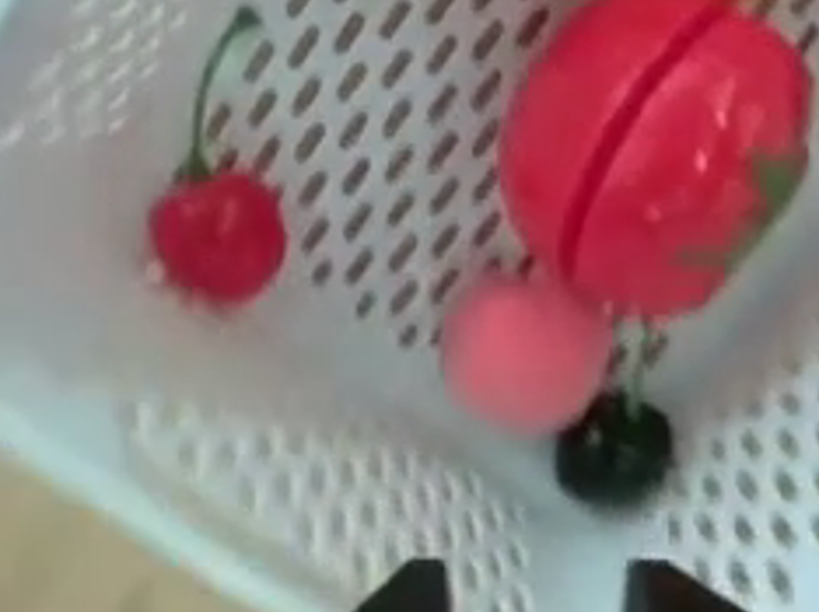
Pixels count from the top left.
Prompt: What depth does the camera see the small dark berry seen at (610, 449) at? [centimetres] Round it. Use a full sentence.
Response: In this image, the depth of the small dark berry seen at (610, 449) is roughly 23 cm.

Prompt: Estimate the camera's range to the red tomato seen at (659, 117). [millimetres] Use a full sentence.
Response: The range from the camera to the red tomato seen at (659, 117) is 175 mm.

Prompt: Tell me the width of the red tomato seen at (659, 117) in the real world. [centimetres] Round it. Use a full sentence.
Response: A gripper closing on the red tomato seen at (659, 117) needs an opening of about 5 cm.

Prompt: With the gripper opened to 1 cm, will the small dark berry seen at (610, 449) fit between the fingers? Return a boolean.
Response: false

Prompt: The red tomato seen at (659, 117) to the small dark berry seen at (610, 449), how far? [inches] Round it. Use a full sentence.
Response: The vector from the red tomato seen at (659, 117) to the small dark berry seen at (610, 449) has a length of 3 in.

